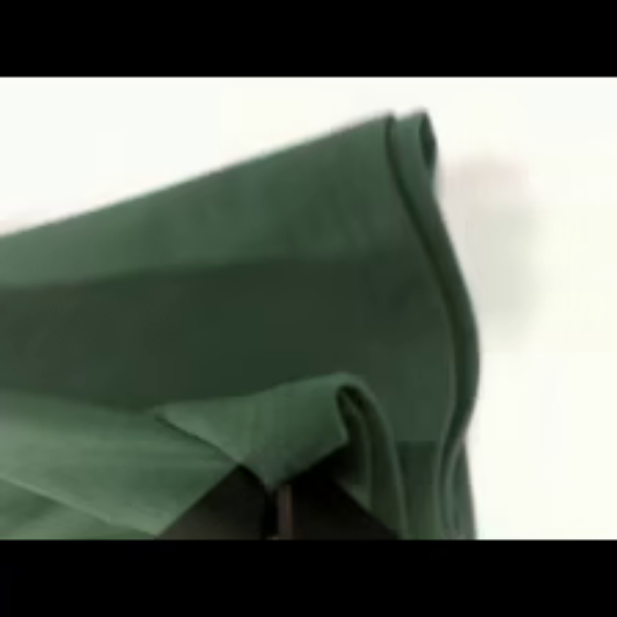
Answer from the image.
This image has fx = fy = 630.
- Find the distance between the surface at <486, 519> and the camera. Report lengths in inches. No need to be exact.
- Its depth is about 8 inches.
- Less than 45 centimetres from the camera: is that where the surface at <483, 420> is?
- yes
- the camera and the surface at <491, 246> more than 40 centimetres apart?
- no
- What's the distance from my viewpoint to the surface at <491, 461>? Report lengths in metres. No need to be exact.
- Maybe 0.19 metres.
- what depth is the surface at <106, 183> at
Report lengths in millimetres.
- Somewhere near 254 millimetres.
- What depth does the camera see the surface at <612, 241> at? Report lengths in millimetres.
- About 156 millimetres.
